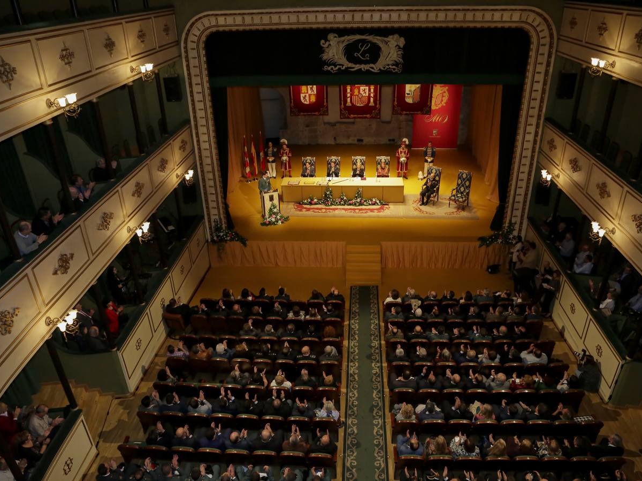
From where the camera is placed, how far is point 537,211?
13.2 metres

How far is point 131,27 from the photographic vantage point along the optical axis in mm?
9790

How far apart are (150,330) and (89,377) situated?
152 centimetres

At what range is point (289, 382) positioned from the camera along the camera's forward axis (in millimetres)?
8995

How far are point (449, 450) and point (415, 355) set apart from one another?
2.31 meters

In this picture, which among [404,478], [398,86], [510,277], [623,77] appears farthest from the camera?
[398,86]

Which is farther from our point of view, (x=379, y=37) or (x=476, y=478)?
(x=379, y=37)

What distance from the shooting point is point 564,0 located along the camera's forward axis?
1120cm

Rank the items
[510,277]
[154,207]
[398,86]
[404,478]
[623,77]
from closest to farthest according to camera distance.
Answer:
[404,478] < [623,77] < [154,207] < [510,277] < [398,86]

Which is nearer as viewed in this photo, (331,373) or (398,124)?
(331,373)

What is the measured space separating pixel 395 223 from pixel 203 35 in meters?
7.21

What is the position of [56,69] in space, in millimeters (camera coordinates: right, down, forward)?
(-3882, -2517, 7267)

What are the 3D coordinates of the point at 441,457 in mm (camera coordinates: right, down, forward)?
(1804, 3265, 7410)

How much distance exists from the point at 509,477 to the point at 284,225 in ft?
29.1

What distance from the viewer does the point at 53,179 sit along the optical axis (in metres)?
9.11

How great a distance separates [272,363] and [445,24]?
8.50 m

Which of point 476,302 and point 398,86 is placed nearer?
point 476,302

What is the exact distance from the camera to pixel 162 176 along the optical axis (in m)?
11.3

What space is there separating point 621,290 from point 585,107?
4.79 metres

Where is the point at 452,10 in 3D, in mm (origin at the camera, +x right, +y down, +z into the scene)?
(2997, -5256, 11260)

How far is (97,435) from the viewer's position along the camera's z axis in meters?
8.80

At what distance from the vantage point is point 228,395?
8718mm

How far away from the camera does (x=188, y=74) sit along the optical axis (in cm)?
1240
